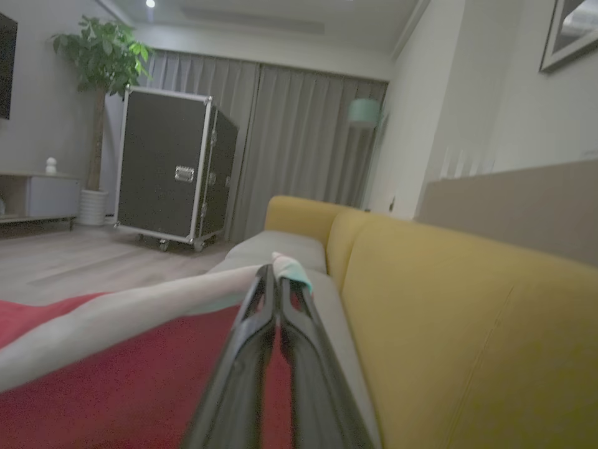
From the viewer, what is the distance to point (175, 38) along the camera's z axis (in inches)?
137.19

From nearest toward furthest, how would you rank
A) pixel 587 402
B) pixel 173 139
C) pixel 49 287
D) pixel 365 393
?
pixel 587 402
pixel 365 393
pixel 49 287
pixel 173 139

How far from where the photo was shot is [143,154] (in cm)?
247.1

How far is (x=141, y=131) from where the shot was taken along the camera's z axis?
245.3 cm

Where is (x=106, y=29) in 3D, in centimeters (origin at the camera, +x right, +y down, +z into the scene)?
(-172.8, -175.7, 271.8)

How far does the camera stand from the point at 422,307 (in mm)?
569

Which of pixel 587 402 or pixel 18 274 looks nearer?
pixel 587 402

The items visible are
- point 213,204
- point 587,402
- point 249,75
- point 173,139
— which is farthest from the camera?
point 249,75

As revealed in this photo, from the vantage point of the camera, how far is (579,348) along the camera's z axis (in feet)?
1.252

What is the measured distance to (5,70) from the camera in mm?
2061

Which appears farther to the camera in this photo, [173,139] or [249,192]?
[249,192]

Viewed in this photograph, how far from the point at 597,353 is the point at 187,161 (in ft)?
8.340

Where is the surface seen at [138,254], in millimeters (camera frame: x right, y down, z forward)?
(-1264, 236, 2316)

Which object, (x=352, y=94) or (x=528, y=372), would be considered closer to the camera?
(x=528, y=372)

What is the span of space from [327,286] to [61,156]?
9.696 feet

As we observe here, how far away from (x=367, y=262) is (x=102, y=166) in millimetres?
3256

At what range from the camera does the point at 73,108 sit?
2850 millimetres

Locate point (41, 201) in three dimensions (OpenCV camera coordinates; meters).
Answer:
(-2.013, -0.185, 2.241)

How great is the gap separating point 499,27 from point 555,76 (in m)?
0.533

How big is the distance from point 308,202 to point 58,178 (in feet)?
6.903

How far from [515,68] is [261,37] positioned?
271.1 cm

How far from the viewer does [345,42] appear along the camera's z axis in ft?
11.053

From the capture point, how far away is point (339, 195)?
3599 mm
